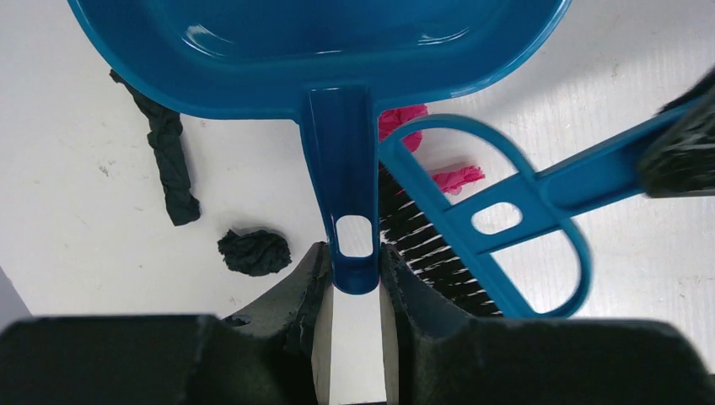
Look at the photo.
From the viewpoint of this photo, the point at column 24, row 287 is 34.6 centimeters away.
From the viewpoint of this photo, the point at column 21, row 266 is 33.7 centimeters away.
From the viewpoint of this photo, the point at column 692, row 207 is 22.3 centimeters away.
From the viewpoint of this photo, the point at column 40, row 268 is 33.5 centimeters away.
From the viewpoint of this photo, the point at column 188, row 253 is 29.9 centimeters away.
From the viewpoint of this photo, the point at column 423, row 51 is 10.9 centimeters away.
